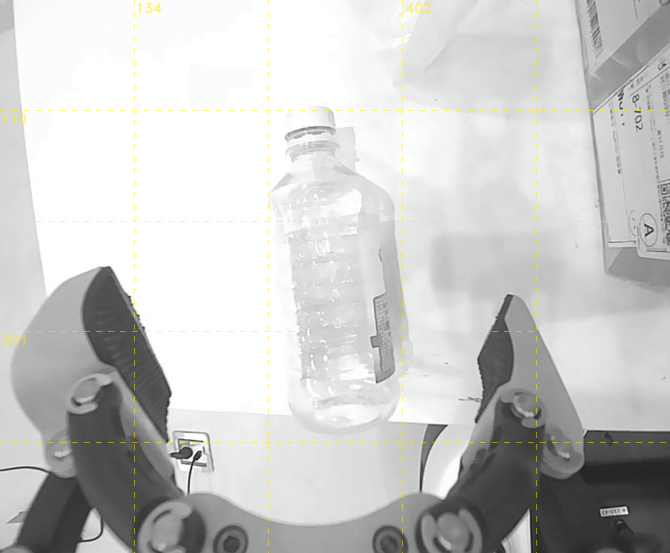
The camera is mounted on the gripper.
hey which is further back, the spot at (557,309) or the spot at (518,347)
The spot at (557,309)

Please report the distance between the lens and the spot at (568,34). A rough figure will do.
212 millimetres

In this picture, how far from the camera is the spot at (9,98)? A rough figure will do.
1112 millimetres

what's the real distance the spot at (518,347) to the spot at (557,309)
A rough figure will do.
143 millimetres

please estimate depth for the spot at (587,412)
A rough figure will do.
228 millimetres

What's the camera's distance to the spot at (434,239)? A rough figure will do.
237 millimetres

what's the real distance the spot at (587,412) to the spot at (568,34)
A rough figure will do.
221 millimetres

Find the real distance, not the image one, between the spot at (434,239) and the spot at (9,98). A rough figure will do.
1524 millimetres

